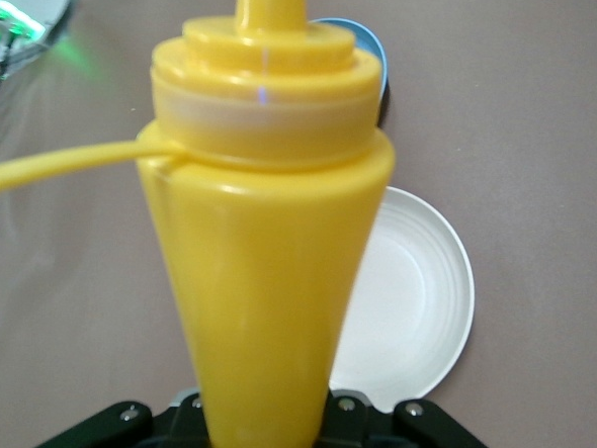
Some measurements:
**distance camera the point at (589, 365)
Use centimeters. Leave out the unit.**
27.3

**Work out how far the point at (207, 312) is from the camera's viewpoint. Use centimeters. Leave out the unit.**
8.2

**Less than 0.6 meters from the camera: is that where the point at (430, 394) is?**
yes

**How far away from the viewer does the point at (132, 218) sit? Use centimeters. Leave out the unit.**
51.7

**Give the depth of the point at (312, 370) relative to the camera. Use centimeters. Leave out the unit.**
9.3

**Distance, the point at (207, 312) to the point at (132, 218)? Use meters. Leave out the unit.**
0.480

